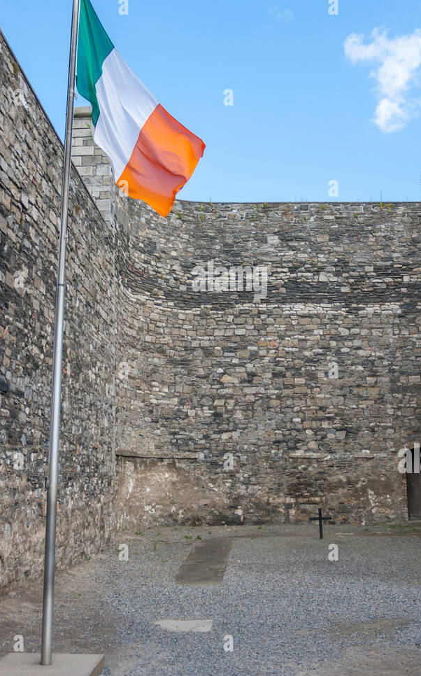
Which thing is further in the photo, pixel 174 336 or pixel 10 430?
pixel 174 336

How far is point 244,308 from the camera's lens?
14154mm

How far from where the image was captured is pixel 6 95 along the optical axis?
6.53 metres

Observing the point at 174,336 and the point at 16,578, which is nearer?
the point at 16,578

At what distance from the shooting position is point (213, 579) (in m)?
8.04

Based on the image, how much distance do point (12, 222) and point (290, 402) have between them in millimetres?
8456

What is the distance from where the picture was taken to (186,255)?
14300 mm

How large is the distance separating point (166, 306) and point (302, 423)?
13.1 ft

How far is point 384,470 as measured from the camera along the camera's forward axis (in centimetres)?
1347

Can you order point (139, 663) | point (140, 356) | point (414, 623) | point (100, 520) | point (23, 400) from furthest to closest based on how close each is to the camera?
point (140, 356), point (100, 520), point (23, 400), point (414, 623), point (139, 663)

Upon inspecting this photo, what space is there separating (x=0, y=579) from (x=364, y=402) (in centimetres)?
938

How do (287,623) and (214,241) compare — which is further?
(214,241)

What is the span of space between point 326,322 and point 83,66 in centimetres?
972

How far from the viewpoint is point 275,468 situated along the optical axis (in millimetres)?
13435

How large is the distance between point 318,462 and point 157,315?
478 cm

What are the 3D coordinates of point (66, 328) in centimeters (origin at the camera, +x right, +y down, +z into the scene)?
(-203, -14, 875)

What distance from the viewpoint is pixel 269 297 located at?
1420 centimetres

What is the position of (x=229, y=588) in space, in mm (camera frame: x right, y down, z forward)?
(231, 2970, 7399)

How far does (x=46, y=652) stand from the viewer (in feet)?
14.0

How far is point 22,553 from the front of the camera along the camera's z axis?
6.72m

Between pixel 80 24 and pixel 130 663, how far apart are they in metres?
5.27

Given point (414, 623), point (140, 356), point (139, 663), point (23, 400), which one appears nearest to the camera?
point (139, 663)

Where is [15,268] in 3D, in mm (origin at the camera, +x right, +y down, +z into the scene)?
(-2132, -766, 6758)
